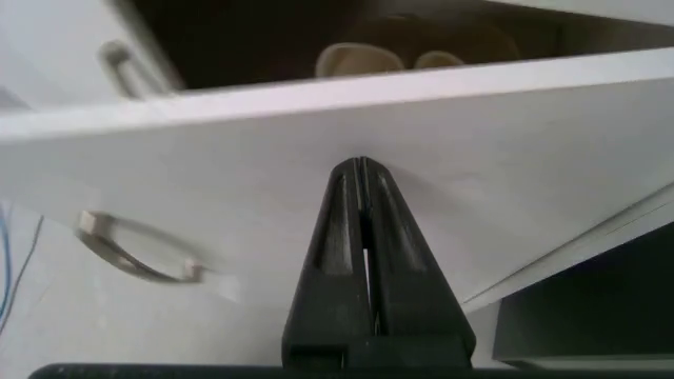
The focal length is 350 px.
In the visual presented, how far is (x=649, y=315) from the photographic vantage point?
38.3 cm

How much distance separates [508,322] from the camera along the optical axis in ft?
2.600

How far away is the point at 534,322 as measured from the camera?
0.663 m

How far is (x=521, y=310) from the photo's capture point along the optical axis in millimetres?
739

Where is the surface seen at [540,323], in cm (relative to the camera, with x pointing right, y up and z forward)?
(39.1, -25.5, 63.8)

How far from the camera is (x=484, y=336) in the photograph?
0.851 m

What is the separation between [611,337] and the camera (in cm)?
43.4

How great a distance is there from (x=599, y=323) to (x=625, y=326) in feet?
0.178

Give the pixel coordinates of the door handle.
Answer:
(127,262)

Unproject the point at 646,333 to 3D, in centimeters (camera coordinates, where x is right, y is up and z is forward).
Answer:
(35.0, -16.2, 37.8)

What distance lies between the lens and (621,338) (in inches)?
16.29

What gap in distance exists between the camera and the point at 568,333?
53.9cm
